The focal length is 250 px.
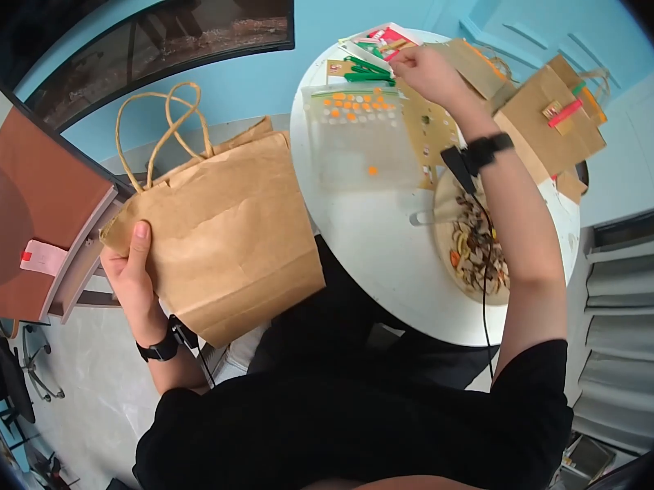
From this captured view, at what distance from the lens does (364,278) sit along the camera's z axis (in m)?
0.408

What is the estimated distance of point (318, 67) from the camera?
0.464 metres

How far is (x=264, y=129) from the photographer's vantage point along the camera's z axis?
8.01 inches

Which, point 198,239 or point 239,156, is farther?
point 198,239

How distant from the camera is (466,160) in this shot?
0.888 feet

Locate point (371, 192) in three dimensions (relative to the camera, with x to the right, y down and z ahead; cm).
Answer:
(7.7, -9.1, 42.1)

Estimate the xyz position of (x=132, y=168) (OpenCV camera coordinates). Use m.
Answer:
(-0.930, -0.369, 0.892)

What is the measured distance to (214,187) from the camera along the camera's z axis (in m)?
0.204

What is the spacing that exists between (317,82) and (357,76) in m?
0.088

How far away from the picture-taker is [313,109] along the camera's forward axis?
433mm

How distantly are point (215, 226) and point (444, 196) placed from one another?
0.367 meters

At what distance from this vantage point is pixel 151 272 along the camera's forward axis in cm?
23.1

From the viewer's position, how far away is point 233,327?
0.338 metres

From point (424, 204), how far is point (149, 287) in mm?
440

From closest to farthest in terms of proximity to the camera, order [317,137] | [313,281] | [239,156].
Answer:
1. [239,156]
2. [313,281]
3. [317,137]

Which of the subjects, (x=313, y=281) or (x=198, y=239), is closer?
(x=198, y=239)

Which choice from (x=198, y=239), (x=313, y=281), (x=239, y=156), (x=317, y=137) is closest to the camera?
(x=239, y=156)

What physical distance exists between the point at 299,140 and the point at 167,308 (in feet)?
1.175

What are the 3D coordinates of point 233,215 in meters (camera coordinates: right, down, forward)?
(-0.091, -0.029, 0.234)

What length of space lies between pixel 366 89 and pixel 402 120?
3.92 inches

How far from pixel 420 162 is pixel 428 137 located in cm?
7.1

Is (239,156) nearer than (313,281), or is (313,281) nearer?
(239,156)

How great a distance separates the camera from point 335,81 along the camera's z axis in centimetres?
45.5
